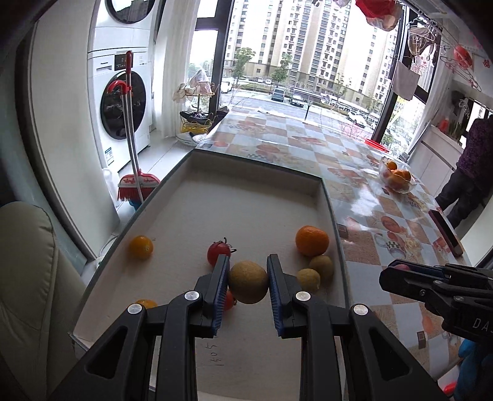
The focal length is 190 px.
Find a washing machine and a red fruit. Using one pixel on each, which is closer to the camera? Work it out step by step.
Washing machine: pixel (113, 152), depth ≈ 99.3 cm
Red fruit: pixel (218, 248), depth ≈ 16.8 cm
Depths: 16.8 < 99.3
Closer to the camera: red fruit
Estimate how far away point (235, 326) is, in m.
0.137
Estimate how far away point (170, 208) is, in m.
0.224
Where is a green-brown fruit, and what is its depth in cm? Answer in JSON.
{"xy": [249, 280], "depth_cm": 10.2}
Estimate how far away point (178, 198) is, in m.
0.240
